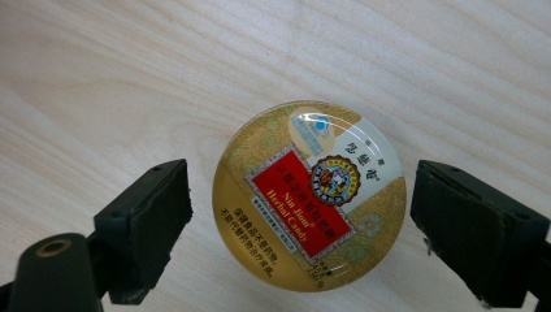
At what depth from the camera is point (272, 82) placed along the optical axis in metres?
0.122

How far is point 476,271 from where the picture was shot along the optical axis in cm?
6.6

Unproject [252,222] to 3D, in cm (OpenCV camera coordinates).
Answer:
(-0.8, 2.4, 10.2)

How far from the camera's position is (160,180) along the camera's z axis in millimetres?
78

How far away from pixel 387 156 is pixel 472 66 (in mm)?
61

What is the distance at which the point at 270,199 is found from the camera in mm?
101

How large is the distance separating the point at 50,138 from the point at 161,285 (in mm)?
84

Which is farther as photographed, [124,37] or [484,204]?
[124,37]

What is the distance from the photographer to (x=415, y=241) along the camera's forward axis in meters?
0.124

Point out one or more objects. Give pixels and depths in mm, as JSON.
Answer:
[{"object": "round gold candy tin", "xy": [309, 195], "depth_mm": 101}]

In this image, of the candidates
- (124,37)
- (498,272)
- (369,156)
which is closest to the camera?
(498,272)

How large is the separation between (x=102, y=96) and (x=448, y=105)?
15.1cm

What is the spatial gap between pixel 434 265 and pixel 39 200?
181mm

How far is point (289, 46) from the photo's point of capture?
0.120 meters

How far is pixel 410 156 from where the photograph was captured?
0.122 metres

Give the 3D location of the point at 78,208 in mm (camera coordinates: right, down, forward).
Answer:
(-90, 24, 129)

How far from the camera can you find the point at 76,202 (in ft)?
0.422

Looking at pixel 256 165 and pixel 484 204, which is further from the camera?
pixel 256 165
